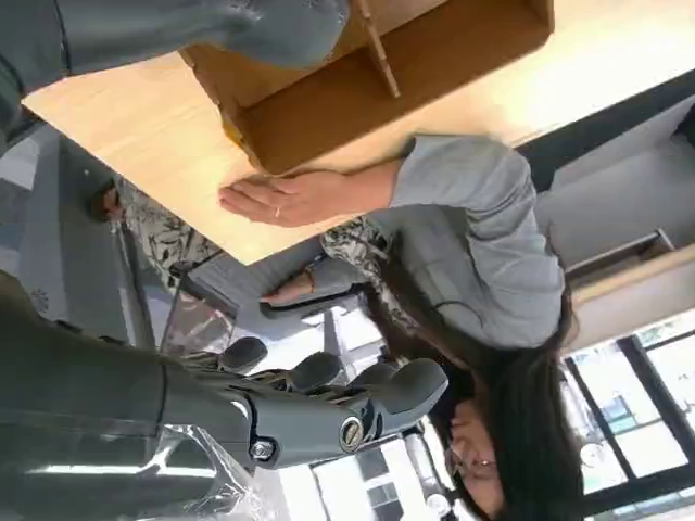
Prompt: Quick one: the point at column 479, row 456 nearer the lens than the point at column 595, row 315? Return a boolean.
Response: true

Prompt: Compare the depth of the point at column 509, row 467 and the point at column 684, row 275. Which is farther?
Response: the point at column 684, row 275

Prompt: depth check: the point at column 571, row 493 vs the point at column 647, row 300, which is farther
Response: the point at column 647, row 300

Prompt: Give the depth of the point at column 450, row 240 relative to the camera. Report lengths in centimetres.
Response: about 79.2 cm

Prompt: Could you work out the distance between the point at column 684, row 275 and the point at column 571, row 493 (centimetres)?
Response: about 217.7 cm

Prompt: How far do you reckon the point at column 647, row 300 is from the point at column 595, row 315 (centimetres)?
Response: about 24.4 cm

Prompt: Please determine how far apart the point at column 479, row 456 and the point at column 509, row 467 are. Report lengths in centimetres.
Response: about 5.2 cm

